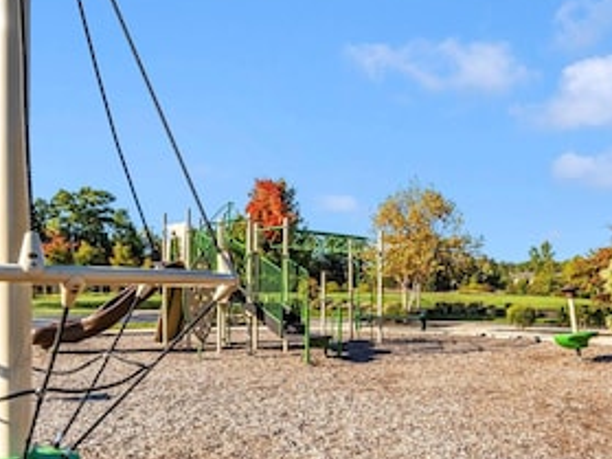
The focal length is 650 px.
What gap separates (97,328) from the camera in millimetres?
12840

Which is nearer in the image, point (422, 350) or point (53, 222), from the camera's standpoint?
point (422, 350)

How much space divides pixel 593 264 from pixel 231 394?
23.4m

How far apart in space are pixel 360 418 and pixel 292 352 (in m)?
7.14

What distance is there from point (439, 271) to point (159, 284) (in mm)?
36768

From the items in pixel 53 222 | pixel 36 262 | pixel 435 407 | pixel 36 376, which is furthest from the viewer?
pixel 53 222

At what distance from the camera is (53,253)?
159ft

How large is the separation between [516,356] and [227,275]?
13.7 m

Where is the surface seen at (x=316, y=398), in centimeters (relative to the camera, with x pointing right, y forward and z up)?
(17, 974, -262)

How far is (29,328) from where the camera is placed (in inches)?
135

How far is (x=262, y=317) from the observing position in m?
15.7

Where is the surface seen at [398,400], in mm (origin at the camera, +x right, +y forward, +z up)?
(1415, 9691, -2649)

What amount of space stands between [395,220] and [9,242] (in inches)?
1253

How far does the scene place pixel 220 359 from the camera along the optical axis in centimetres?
1419

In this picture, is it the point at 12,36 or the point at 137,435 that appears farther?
the point at 137,435

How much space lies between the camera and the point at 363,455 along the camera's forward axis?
6.66 meters

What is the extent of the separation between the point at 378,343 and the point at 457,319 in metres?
13.7

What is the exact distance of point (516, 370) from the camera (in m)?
13.3

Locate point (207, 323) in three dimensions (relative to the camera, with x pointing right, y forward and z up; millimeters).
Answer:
(-2527, 16528, -2484)

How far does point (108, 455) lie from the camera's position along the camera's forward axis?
21.7ft

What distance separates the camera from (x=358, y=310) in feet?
73.1

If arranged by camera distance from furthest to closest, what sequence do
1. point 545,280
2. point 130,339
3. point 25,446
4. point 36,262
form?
1. point 545,280
2. point 130,339
3. point 25,446
4. point 36,262

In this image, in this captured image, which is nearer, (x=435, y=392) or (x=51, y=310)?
(x=435, y=392)
